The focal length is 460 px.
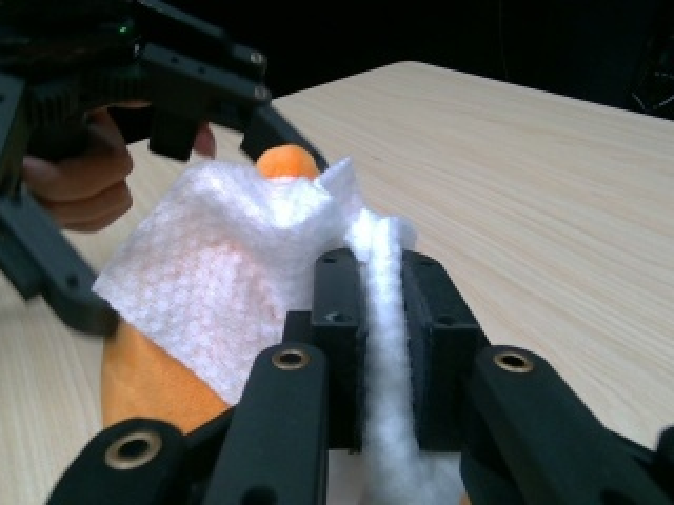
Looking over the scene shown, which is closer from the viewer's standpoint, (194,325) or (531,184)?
(194,325)

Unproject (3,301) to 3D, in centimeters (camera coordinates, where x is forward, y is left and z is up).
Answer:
(29.7, 22.2, -3.3)

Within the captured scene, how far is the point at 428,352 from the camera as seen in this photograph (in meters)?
0.074

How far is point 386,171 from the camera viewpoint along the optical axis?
16.11 inches

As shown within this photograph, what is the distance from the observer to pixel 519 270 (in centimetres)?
28.8

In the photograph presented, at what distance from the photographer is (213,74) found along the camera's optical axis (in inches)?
6.90

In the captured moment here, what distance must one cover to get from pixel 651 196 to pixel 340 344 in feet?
1.199

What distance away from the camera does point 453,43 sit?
122.8cm

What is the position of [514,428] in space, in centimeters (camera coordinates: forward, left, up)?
(5.4, -2.1, -2.1)

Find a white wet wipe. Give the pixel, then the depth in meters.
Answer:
(230, 278), 0.103 meters

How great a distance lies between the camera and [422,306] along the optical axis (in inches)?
3.17

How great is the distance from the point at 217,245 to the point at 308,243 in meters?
0.021

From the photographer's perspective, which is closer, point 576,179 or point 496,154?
point 576,179

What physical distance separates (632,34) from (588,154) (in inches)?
48.10

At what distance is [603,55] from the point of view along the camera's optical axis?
1.372 metres

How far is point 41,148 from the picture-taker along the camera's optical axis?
18.0cm

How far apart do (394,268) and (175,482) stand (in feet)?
0.214

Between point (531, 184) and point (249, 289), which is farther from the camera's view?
point (531, 184)
